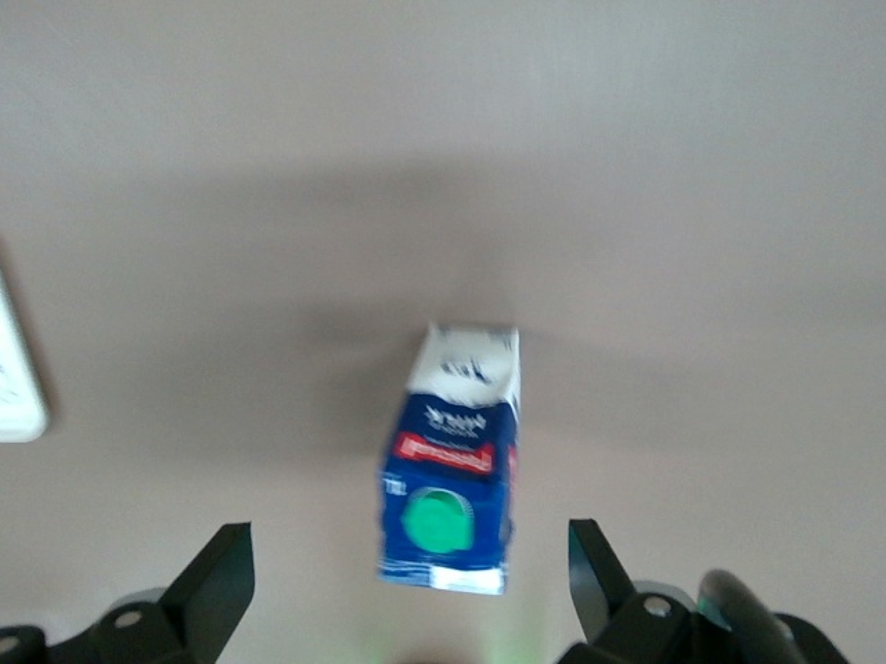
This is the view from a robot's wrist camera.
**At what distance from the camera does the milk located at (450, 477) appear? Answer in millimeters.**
Estimated at 287 mm.

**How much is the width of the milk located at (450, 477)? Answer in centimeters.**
The milk located at (450, 477): about 7.8 cm.

